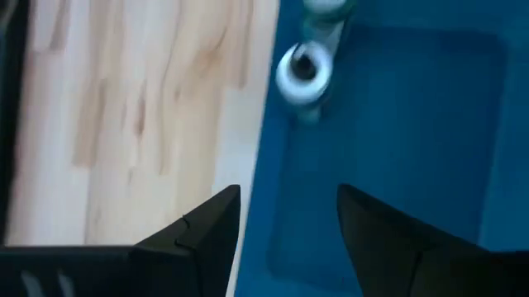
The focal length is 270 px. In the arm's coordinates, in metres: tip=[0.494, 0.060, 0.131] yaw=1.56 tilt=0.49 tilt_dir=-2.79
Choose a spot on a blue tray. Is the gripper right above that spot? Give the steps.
Blue tray: at (419, 139)
Spot straight below the gripper: (305, 187)
Error right in the image ≈ 0.094 m
Error up in the image ≈ 0.040 m
Image right, in the arm's axes = (cos(yaw), sin(yaw)) = (cos(1.56), sin(1.56)) = (0.011, 1.000)
Image up, in the arm's axes = (-sin(yaw), cos(yaw)) = (-1.000, 0.011)
Move = error right × image right + error up × image up = 0.094 × (0.011, 1.000) + 0.040 × (-1.000, 0.011) = (-0.039, 0.094) m
Goal = tip + move = (0.494, 0.060) + (-0.039, 0.094) = (0.455, 0.154) m
Distance to move = √((-0.039)² + 0.094²) = 0.102 m
Lined up (within 0.02 m)? 0.102 ≥ 0.02, so no
